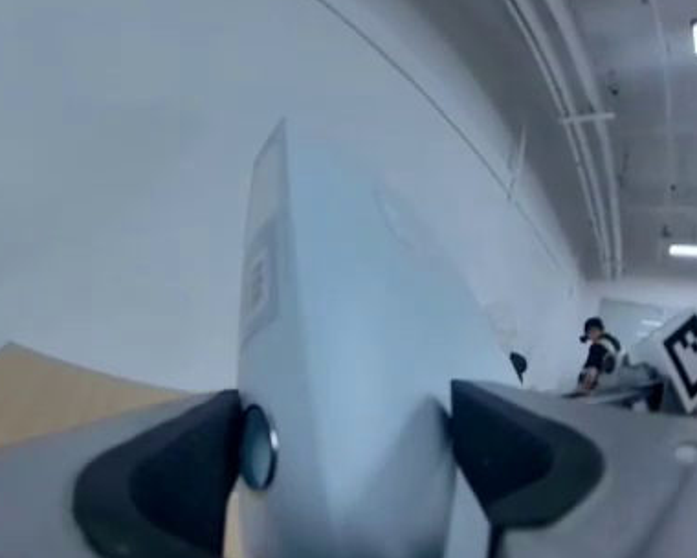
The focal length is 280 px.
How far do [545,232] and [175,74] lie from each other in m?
2.89

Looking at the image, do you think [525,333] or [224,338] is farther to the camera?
[525,333]

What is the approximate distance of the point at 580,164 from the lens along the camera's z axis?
71.10 inches

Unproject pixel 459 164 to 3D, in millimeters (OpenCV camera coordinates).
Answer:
(589, -594, 1331)

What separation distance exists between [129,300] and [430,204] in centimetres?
118.8

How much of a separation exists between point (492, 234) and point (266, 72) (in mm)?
1506

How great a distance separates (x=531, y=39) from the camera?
106.7cm

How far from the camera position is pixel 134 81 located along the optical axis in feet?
1.64

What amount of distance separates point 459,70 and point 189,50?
1.45 m

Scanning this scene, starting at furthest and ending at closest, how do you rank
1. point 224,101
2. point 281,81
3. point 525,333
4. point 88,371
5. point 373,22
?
point 525,333 → point 373,22 → point 281,81 → point 224,101 → point 88,371

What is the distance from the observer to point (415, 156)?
112.6cm

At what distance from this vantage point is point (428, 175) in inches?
46.72

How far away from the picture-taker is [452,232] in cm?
133.6

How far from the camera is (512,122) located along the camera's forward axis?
1743mm

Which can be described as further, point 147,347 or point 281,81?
point 281,81

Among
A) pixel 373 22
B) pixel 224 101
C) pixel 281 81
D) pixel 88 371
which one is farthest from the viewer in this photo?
pixel 373 22

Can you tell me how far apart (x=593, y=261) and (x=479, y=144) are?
4.25 meters

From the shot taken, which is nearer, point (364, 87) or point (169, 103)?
point (169, 103)

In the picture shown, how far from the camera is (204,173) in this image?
25.95 inches

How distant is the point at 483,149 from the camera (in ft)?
4.83

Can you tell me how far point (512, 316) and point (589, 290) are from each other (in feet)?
13.21

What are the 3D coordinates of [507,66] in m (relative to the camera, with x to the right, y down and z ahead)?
(1.314, -1.684, 1.709)

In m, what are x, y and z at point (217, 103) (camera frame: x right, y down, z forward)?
(-0.368, -0.490, 0.641)
